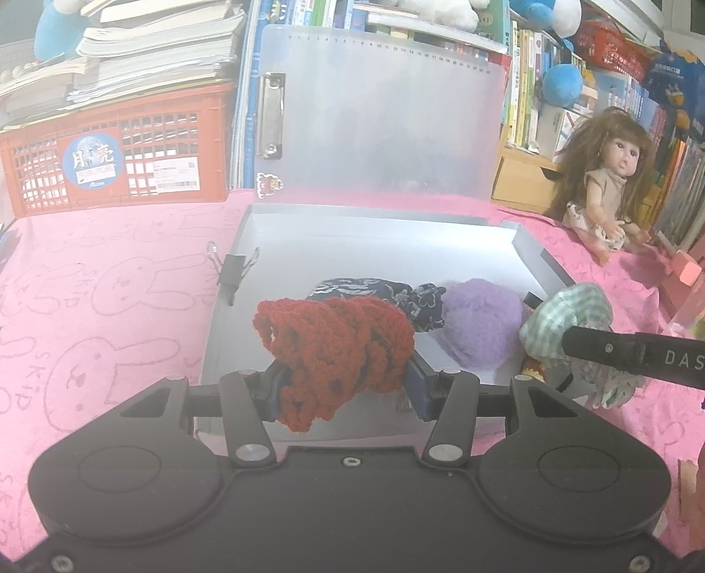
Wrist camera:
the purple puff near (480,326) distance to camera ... 208 mm.
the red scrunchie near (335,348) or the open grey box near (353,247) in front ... The red scrunchie.
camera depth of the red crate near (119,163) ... 318 mm.
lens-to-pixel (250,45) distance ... 289 mm.
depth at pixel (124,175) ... 328 mm.
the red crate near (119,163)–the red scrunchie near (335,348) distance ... 388 mm.
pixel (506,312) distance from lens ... 214 mm.
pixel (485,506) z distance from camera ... 43 mm.
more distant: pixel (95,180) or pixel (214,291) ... Pixel (95,180).
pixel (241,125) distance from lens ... 349 mm.
